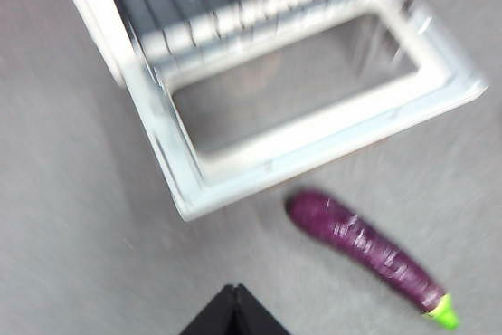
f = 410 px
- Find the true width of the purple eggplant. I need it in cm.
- It measures about 2.9 cm.
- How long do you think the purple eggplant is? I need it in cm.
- I'd put the purple eggplant at 15.8 cm.
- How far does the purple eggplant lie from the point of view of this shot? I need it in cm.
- About 34.4 cm from the camera.
